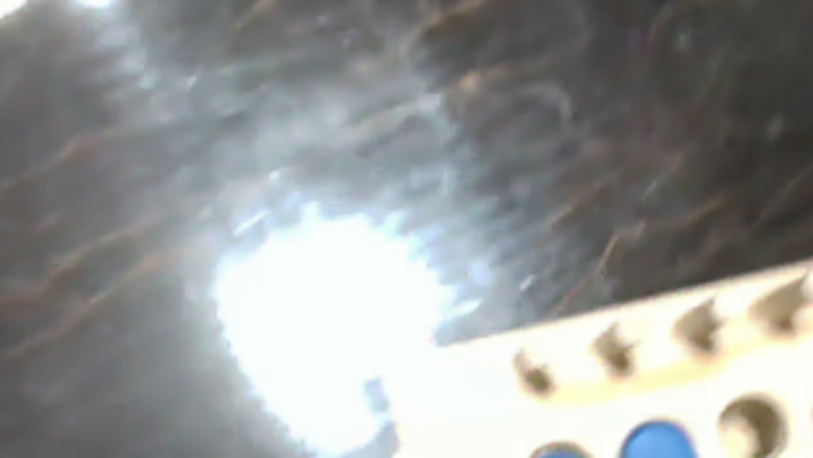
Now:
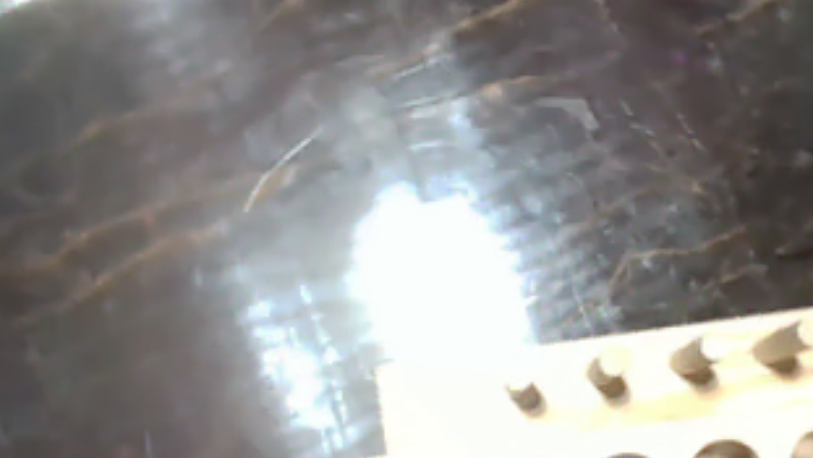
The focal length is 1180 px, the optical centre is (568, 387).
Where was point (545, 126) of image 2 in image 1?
[523, 115]
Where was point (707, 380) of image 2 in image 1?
[709, 345]
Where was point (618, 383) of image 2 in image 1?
[622, 356]
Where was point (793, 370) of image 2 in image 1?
[790, 328]
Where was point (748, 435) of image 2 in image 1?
[773, 387]
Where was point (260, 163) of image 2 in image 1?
[241, 172]
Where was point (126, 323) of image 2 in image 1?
[125, 344]
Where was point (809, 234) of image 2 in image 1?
[790, 196]
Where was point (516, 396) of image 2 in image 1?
[528, 376]
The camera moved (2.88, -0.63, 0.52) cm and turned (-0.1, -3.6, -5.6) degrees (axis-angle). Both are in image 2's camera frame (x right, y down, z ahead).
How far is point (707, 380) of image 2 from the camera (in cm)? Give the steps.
In image 1: (709, 345)
Lens distortion: small
Without the rotation = (709, 345) rotated by (0.1, 3.6, 5.6) degrees = (788, 360)
Shift in x = 788 − 707 = 81 px
Pixels from centre = 788 − 568 = 220 px
Depth = (focal length × move right − pixels from centre × move ahead) ÷ shift = (1180 × 2.88 − 220 × 0.52) ÷ 81 = (3398.4 − 114.4) ÷ 81 = 3284 ÷ 81 = 40.5 cm
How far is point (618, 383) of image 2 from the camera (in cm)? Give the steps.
In image 1: (622, 356)
Lens distortion: small
Without the rotation = (622, 356) rotated by (0.1, 3.6, 5.6) degrees = (699, 363)
Shift in x = 699 − 618 = 81 px
Pixels from centre = 699 − 568 = 131 px
Depth = (focal length × move right − pixels from centre × move ahead) ÷ shift = (1180 × 2.88 − 131 × 0.52) ÷ 81 = (3398.4 − 68.12) ÷ 81 = 3330.28 ÷ 81 = 41.1 cm
